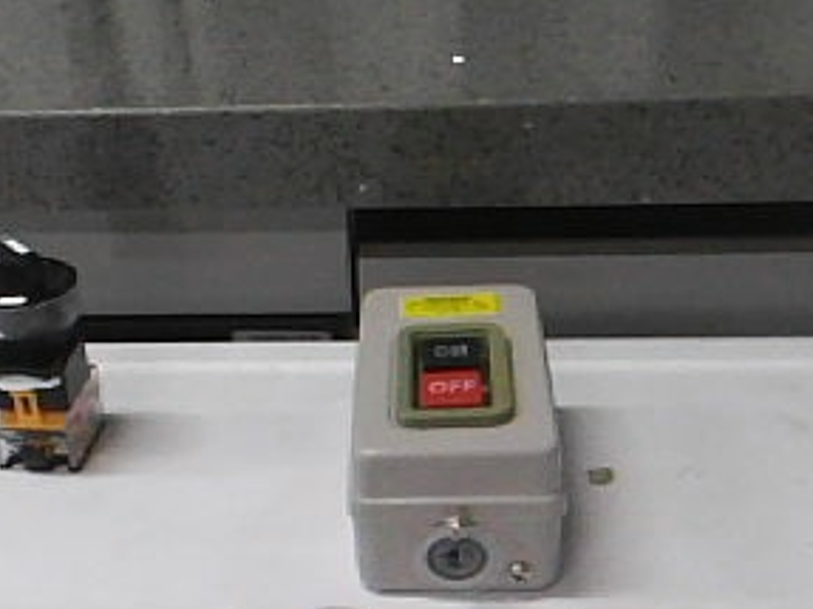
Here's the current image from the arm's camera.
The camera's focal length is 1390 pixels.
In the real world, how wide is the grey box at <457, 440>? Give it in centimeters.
5.6cm wide.
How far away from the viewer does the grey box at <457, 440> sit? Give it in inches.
The depth is 14.7in.
